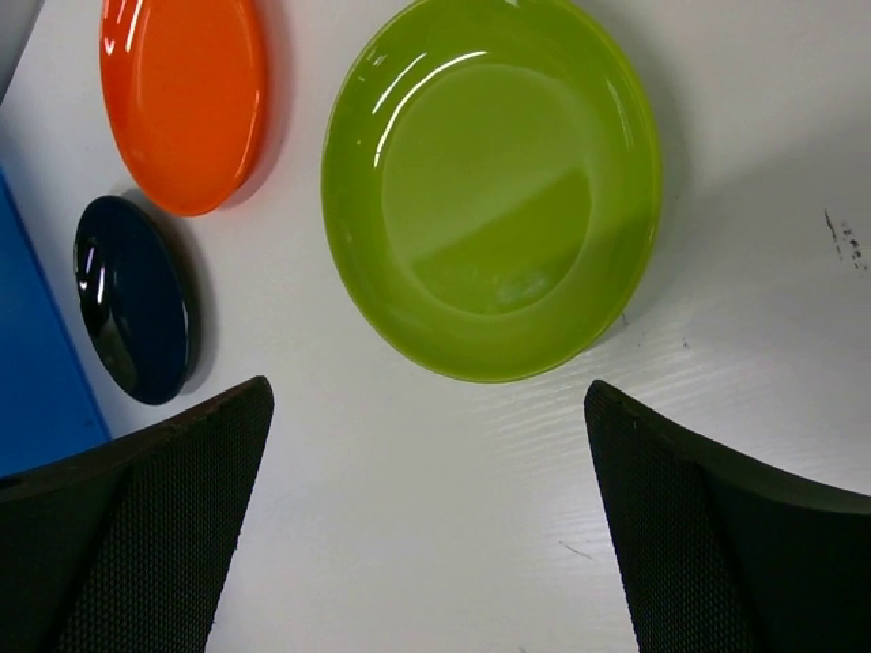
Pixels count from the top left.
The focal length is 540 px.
### How far is the orange plate seen at (183, 61) in front of your fingers, counting only the gripper's forward direction? [cm]
22.5 centimetres.

### What lateral offset do the fingertips have to make up to be aligned with the lime green plate seen at (491, 189)? [cm]
2.3 centimetres to the right.

### With respect to the gripper, is the orange plate seen at (183, 61) located on the left or on the right?
Left.

### how far ahead along the gripper direction is the lime green plate seen at (491, 189)
[cm]
9.6 centimetres.

